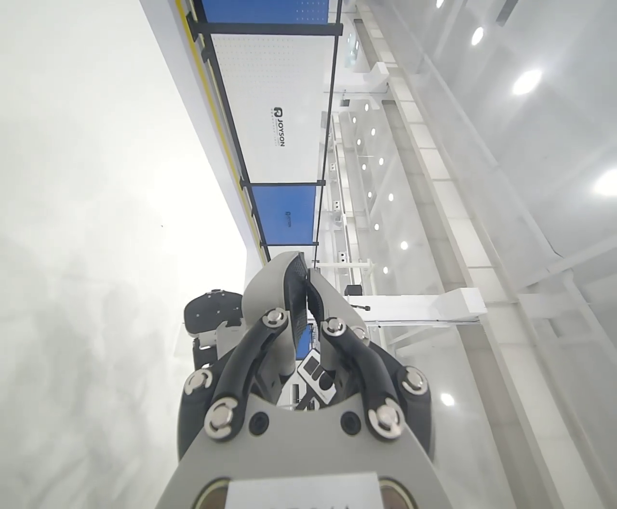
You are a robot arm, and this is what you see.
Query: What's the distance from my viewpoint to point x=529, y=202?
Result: Looks like 8.0 ft.
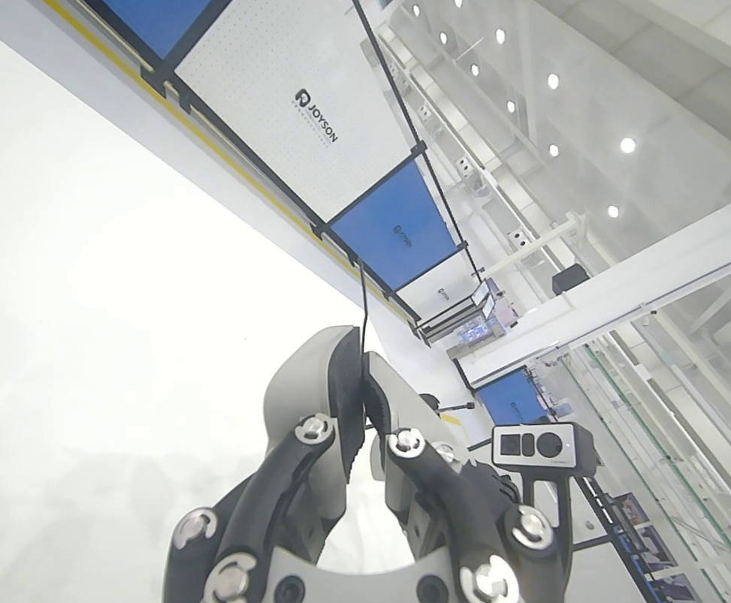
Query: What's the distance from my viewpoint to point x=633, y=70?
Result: Looks like 11.3 ft.
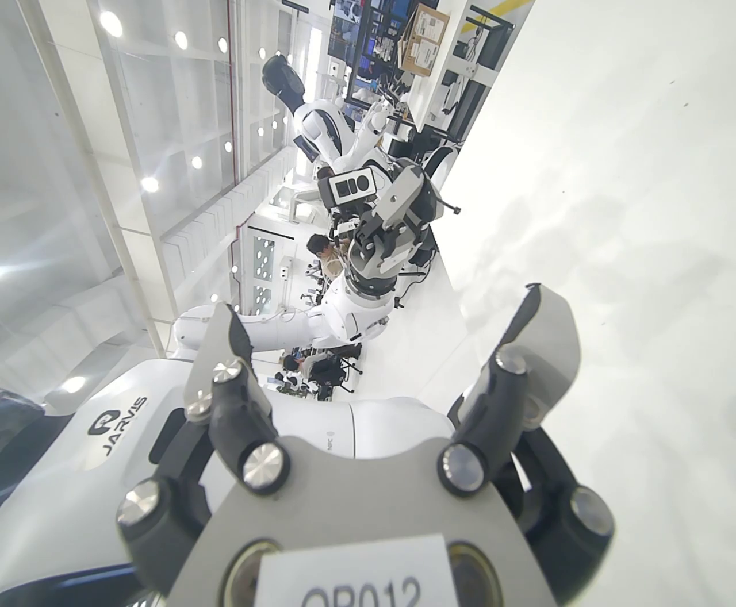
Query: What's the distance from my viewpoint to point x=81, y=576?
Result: Looks like 0.9 ft.
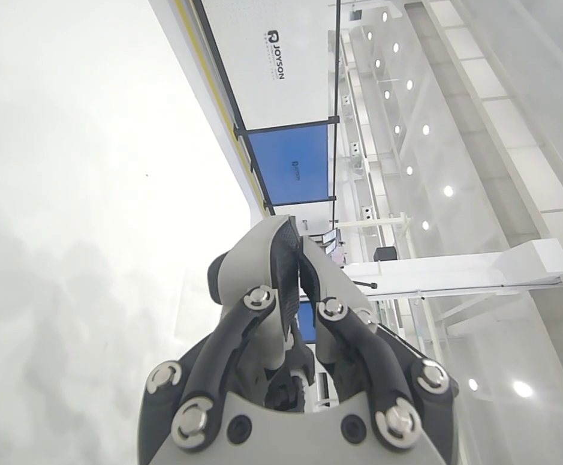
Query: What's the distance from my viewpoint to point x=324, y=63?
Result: Looks like 6.9 ft.
